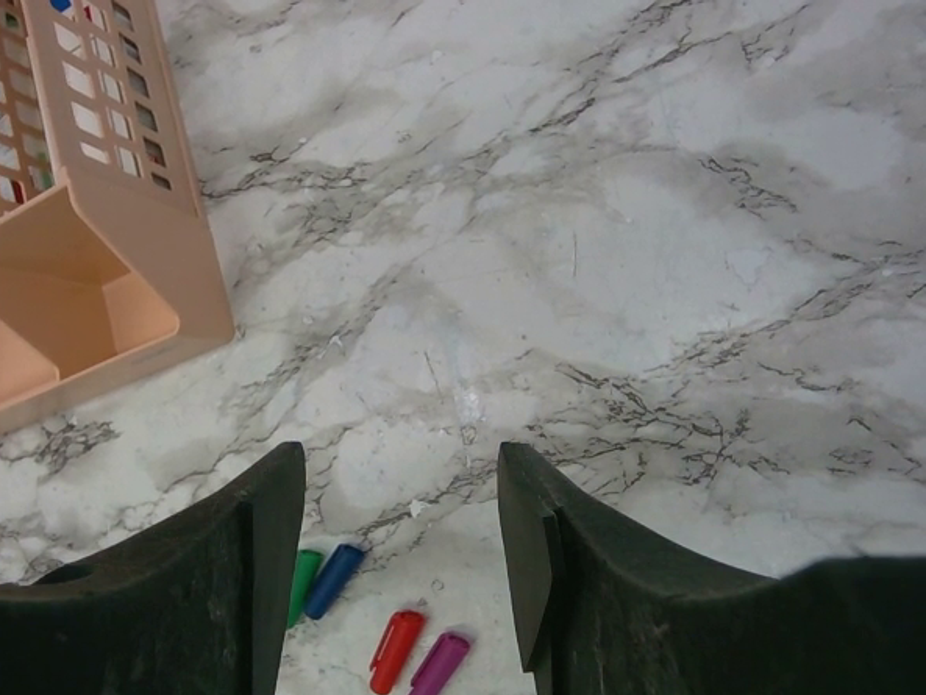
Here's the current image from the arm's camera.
> Is the red cap near (394,652) situated farther than 36 cm from the tips of the gripper's fingers, straight-line?
no
> Is the robot's gripper left of the magenta cap near (438,672) in this frame?
yes
> What should the robot do to move the blue cap near (336,578) to where the magenta cap near (438,672) is? Give the distances along the camera's left/right, up/down and forward/back. A rough figure will do.
right by 5 cm, down by 4 cm, back by 2 cm
